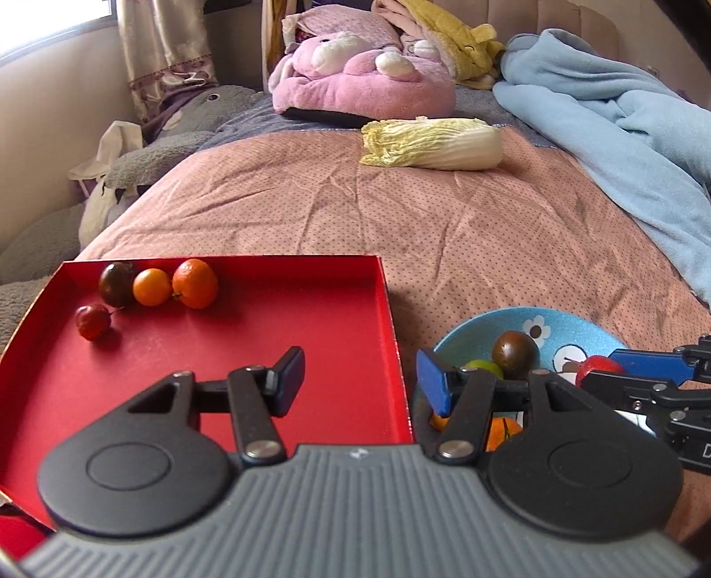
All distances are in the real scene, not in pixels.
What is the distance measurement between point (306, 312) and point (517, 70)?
952mm

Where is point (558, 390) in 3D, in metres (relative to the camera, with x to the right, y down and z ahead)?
(0.058, 0.034, 0.080)

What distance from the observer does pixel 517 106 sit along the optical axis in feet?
2.21

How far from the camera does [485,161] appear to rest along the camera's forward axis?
430mm

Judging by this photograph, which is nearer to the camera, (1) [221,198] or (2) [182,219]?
(2) [182,219]

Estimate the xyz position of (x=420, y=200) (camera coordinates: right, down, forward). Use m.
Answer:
(0.071, -0.087, 0.380)

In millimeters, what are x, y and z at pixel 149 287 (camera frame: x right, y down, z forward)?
(-178, 11, 238)

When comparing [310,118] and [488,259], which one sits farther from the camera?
[310,118]

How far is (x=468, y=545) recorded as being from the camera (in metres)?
0.03

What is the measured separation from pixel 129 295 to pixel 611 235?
558 mm

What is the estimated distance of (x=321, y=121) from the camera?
0.56 meters

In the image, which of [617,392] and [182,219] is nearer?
[617,392]

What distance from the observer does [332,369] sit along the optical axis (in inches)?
8.73

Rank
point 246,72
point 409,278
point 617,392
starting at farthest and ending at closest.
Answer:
point 246,72
point 409,278
point 617,392

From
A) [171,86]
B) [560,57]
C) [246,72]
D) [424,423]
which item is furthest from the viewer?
[246,72]

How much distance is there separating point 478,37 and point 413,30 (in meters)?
0.24

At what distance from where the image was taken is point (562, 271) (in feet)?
0.98

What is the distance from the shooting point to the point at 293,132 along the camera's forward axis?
0.53 m

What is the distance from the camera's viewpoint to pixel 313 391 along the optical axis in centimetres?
20.8

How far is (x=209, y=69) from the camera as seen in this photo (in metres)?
1.12

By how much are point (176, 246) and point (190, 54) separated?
1290mm

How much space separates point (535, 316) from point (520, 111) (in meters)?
0.66

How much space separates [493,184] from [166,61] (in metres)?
1.43
